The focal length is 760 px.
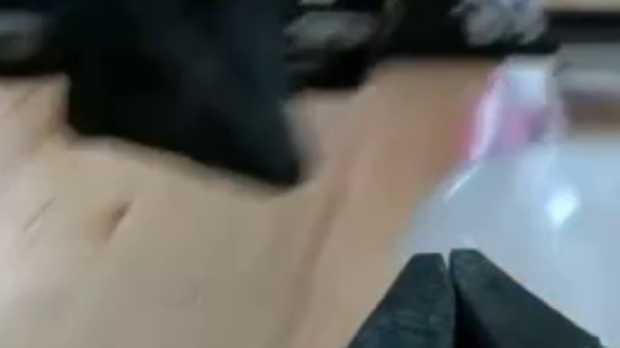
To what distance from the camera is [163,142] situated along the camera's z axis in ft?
0.724

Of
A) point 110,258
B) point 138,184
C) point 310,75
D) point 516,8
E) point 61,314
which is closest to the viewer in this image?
point 310,75

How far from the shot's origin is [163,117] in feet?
0.716

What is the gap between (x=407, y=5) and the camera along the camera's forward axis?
57.5 cm

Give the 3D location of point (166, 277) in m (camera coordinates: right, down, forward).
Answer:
(-0.077, 0.056, 0.417)

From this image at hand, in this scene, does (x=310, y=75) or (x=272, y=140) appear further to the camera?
(x=310, y=75)

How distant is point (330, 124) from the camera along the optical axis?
53.2 cm

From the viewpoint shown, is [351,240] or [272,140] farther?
[351,240]

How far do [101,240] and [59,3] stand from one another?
25.4 centimetres

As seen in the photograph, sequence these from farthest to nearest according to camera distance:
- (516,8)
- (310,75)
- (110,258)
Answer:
(516,8)
(110,258)
(310,75)

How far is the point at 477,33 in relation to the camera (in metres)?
0.575

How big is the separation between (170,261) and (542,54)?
316mm

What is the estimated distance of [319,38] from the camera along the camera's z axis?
27.7 cm

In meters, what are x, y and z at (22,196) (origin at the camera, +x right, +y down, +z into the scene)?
(-0.182, 0.014, 0.494)

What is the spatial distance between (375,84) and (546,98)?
145 mm

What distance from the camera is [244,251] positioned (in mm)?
429

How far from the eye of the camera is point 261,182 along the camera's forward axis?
20.0 centimetres

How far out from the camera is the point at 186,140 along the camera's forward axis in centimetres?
21.4

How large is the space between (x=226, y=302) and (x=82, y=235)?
0.111 metres

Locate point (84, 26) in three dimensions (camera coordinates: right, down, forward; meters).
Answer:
(-0.061, -0.041, 0.212)

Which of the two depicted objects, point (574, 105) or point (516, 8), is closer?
point (574, 105)

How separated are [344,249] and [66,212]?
17.8cm

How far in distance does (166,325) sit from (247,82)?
0.684 feet
